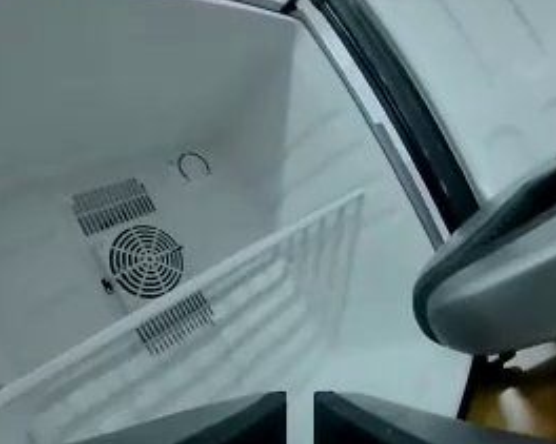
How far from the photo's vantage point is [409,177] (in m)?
0.330

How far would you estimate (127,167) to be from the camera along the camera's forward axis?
0.379m

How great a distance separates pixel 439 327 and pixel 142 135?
1.258 feet

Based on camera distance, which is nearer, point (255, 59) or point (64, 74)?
point (64, 74)

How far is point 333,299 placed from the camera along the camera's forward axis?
0.434 meters

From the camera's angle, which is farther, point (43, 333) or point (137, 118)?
point (137, 118)

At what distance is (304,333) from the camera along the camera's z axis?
0.455 m

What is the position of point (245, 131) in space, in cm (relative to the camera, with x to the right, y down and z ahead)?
(-4.5, -12.5, 43.1)

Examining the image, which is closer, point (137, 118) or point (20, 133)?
point (20, 133)

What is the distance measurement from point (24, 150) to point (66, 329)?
17.5 centimetres

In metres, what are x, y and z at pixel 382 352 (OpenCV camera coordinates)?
(0.143, 0.181, 0.404)

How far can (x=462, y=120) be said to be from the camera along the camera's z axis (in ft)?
0.967

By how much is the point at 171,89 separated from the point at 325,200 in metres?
0.222

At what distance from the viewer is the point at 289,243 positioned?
44.9cm

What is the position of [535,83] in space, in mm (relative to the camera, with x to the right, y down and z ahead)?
(263, -149, 258)

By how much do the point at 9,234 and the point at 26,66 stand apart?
0.167 m

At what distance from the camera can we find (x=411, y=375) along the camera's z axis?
34.5 cm

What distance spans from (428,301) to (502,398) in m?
0.356

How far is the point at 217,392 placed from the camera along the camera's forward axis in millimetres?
341

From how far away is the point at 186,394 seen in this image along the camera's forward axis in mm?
319

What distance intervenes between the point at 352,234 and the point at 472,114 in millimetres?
193
